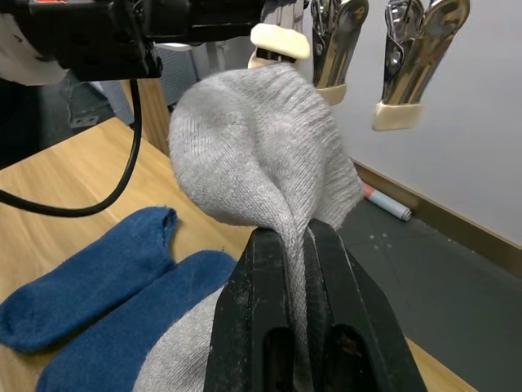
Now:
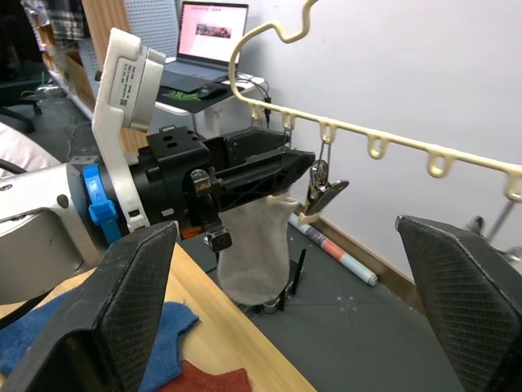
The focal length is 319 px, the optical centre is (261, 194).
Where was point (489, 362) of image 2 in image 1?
on the gripper
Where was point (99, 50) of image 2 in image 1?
out of view
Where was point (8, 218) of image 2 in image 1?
out of view
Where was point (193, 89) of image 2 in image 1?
hidden
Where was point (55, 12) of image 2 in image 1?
out of view
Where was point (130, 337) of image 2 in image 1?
on the gripper
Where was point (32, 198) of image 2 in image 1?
out of view
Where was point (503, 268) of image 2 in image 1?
on the gripper
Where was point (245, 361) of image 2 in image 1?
hidden
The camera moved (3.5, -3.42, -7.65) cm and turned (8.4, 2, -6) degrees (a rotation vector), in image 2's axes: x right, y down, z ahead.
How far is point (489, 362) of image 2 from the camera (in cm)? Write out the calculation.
Match in image 1: it moves with the camera, so can't triangulate
Depth ~ 6.4 cm
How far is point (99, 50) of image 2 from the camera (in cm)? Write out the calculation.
Match in image 1: out of view, so can't triangulate
Depth ~ 41.2 cm
